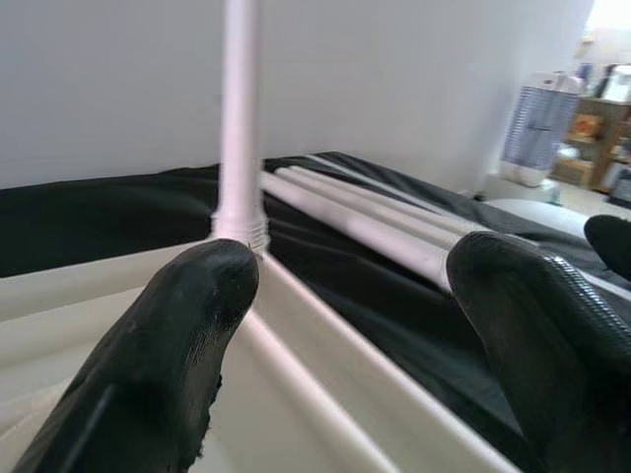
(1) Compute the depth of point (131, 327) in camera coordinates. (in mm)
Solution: ~62 millimeters
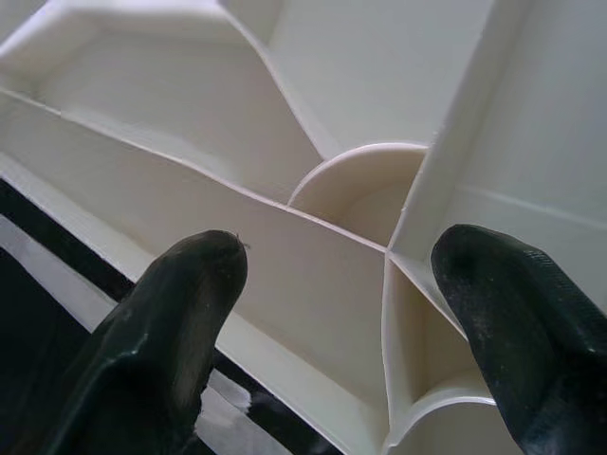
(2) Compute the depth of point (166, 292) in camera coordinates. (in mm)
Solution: ~66 millimeters
